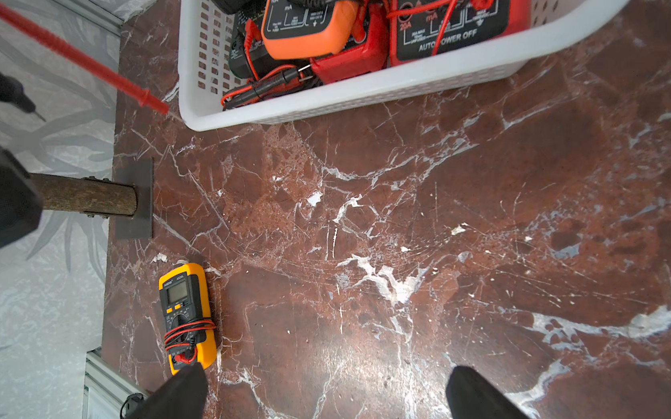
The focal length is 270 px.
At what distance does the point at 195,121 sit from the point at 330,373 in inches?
11.52

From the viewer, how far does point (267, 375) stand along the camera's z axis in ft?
1.116

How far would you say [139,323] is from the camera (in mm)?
495

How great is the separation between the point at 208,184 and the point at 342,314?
0.933 feet

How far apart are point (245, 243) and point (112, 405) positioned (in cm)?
49.8

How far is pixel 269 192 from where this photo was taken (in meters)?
0.359

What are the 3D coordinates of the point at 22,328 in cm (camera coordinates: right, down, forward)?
(-63.7, 22.7, 51.1)

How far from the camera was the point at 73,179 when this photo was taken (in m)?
0.439

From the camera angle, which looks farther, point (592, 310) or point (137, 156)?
point (137, 156)

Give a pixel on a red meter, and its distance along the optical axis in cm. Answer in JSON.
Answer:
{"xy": [453, 23], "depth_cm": 18.7}

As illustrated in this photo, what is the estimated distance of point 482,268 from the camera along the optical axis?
23.8cm

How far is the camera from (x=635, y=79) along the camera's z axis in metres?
0.204

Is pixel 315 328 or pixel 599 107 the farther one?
pixel 315 328

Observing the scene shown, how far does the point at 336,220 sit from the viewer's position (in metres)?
0.309

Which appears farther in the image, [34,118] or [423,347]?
[34,118]

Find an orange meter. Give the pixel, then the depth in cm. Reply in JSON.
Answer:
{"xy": [307, 18], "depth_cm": 20.6}

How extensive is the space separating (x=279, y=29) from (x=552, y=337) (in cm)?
30.8

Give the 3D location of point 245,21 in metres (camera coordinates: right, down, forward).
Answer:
(-0.094, -0.183, 0.288)

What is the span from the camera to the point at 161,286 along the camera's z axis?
0.401 metres
